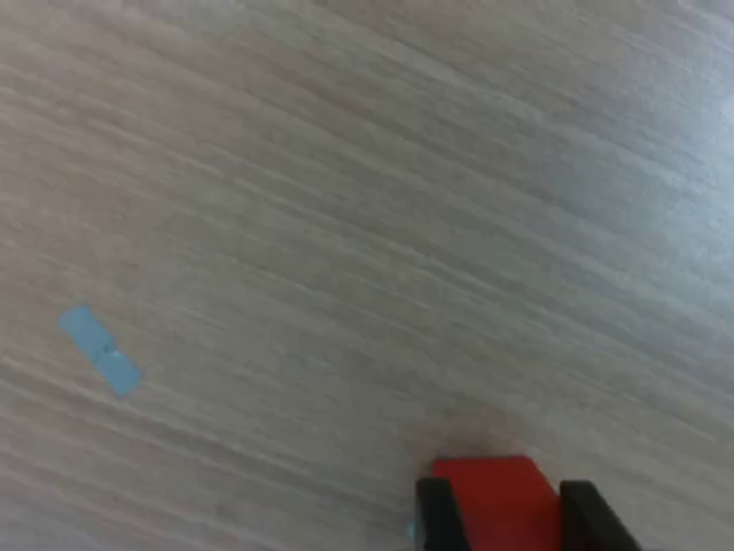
The range from the camera to the point at (x=434, y=153) is 16 centimeters.
The distance from the camera to the point at (x=25, y=261) comes out to 16 centimeters.
The distance from the camera to the point at (x=604, y=270) comes out to 17 centimeters.
In the real scene, the point at (x=25, y=261) and the point at (x=434, y=153) are separated by 10 centimeters, point to point.
From the viewpoint of this photo, the point at (x=75, y=170) is 16 centimeters away.
Going straight from the point at (x=564, y=295) to the point at (x=75, y=170) covers 12 centimeters.
The distance from the camera to the point at (x=564, y=295) is 17 centimeters.
From the lens, the point at (x=604, y=419) is about 18 centimeters away.
